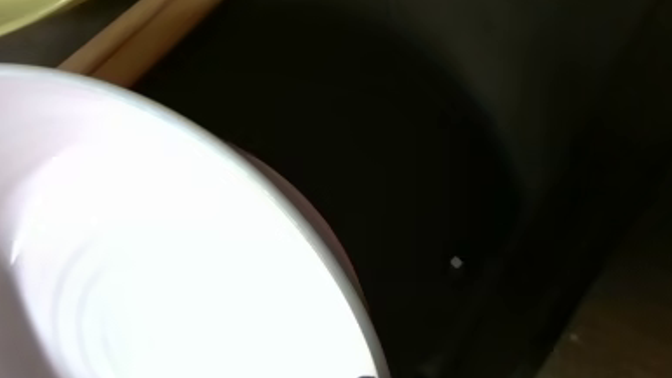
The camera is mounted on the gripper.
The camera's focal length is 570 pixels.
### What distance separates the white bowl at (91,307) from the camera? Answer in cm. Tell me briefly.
From the lens, the white bowl at (91,307) is about 13.0 centimeters away.

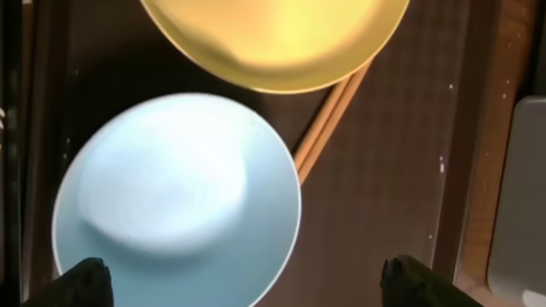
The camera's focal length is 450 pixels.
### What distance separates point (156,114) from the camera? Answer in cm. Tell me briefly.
From the lens, point (156,114) is about 22.7 centimeters away.

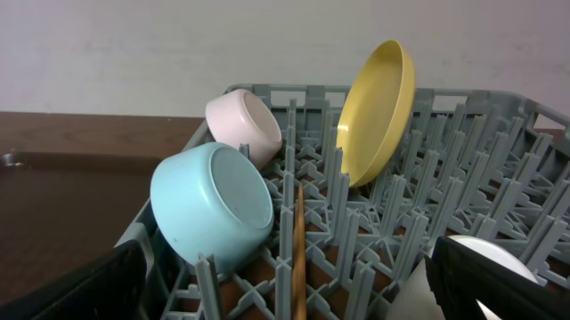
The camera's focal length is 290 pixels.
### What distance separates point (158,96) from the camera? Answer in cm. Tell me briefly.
From the lens, point (158,96) is about 60.3 centimeters away.

